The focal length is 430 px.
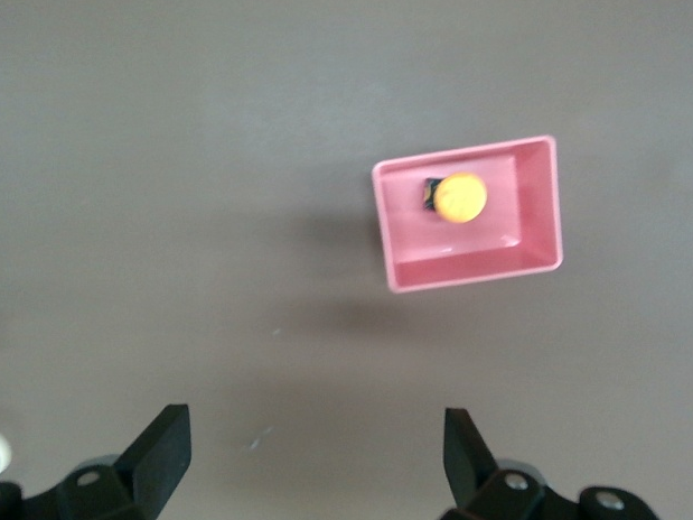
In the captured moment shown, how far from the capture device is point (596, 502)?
0.313 ft

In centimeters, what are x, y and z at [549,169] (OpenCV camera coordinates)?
(16.7, -7.4, 35.3)

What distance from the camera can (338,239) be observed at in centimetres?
43.1

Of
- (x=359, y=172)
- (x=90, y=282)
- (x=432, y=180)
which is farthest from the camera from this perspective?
(x=90, y=282)

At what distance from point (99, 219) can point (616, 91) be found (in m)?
0.511

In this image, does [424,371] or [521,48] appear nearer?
[521,48]

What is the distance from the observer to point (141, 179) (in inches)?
16.65

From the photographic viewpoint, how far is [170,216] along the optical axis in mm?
430

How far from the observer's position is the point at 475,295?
0.438 meters

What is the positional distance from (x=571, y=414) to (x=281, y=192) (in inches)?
15.16

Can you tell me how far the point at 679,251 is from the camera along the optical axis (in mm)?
423

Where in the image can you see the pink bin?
(470,271)

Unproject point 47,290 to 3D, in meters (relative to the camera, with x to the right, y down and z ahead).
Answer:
(-0.310, 0.032, 0.448)

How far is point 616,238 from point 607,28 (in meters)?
0.193

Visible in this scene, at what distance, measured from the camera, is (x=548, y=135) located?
0.405m

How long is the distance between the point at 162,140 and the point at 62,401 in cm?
30.8

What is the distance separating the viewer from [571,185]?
41.4 cm

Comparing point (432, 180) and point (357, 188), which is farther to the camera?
point (357, 188)
